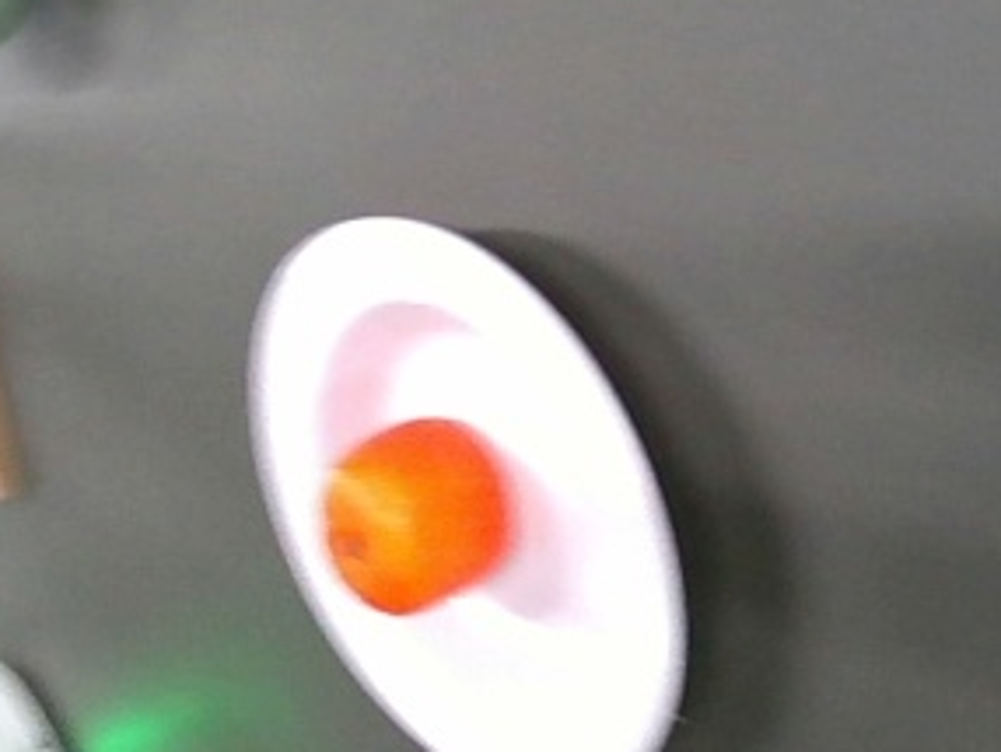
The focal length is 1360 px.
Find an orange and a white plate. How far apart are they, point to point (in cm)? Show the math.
Orange: pixel (418, 515), depth ≈ 46.5 cm
White plate: pixel (540, 676), depth ≈ 49.1 cm
Gap across the image ≈ 7.4 cm
Depth gap = 49.1 − 46.5 = 2.6 cm
Straight-line distance = √(gap across the image² + depth gap²) = √(7.4² + 2.6²) = 7.8 cm
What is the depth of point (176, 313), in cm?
63.8
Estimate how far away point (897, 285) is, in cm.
36.0
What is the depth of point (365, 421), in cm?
52.9
